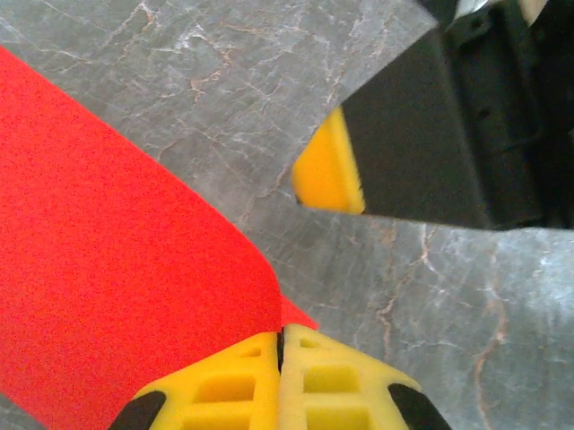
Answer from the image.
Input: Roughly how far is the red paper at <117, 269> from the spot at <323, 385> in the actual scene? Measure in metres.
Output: Around 0.113 m.
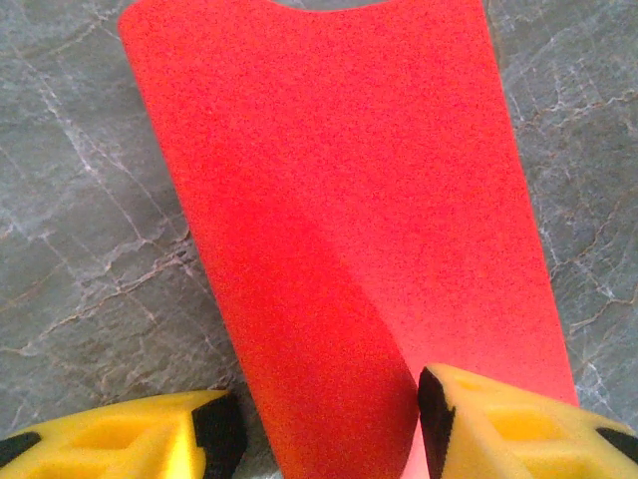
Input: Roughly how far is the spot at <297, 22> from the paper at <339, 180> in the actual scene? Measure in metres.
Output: Around 0.036 m.
